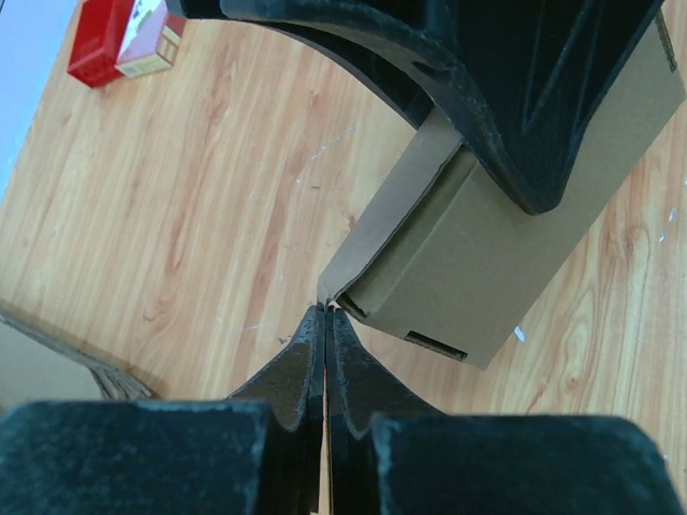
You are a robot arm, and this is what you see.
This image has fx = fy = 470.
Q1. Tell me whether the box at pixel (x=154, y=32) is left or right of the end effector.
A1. left

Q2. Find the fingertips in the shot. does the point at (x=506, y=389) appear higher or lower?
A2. In the shot, the point at (x=506, y=389) appears lower than the fingertips.

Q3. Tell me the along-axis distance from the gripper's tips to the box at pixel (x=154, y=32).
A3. Something like 0.370 meters.

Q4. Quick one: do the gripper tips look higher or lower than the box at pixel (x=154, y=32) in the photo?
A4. In the photo, the gripper tips appear lower than the box at pixel (x=154, y=32).

